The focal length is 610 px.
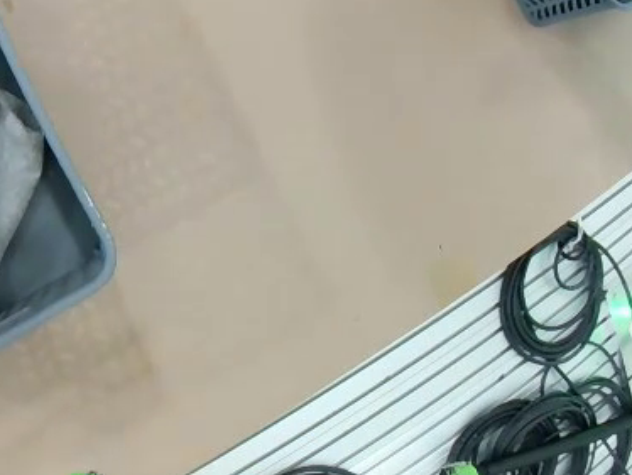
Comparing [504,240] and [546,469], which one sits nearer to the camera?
[504,240]

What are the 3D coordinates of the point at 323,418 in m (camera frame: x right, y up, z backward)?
(0.010, -0.204, -0.671)

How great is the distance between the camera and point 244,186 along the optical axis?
0.486 m

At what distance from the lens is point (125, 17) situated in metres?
0.450

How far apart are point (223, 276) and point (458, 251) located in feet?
0.712

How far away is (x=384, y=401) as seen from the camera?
69.4 cm

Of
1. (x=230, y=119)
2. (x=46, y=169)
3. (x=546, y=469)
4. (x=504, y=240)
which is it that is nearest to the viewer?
(x=46, y=169)

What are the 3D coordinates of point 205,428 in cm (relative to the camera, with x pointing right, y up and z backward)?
(-9.1, -15.9, -48.5)

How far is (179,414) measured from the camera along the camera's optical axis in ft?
1.567

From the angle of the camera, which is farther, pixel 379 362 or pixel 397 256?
pixel 379 362

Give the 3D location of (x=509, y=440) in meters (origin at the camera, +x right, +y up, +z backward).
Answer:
(0.250, -0.251, -0.720)

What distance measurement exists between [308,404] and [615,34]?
0.546 metres

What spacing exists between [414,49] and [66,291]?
1.189 feet

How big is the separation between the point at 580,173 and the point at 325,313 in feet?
1.019

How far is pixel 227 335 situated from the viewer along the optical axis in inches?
19.20

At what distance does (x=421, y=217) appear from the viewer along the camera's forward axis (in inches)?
21.18

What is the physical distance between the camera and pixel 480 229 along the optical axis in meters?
0.559

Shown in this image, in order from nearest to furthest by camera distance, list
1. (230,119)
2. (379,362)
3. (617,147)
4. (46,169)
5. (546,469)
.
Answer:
(46,169)
(230,119)
(617,147)
(379,362)
(546,469)

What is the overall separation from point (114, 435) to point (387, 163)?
0.325 metres

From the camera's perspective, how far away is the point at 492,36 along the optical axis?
555mm

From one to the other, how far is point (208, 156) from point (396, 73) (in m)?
0.181

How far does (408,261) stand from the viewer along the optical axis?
1.760ft

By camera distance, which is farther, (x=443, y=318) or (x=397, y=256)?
(x=443, y=318)
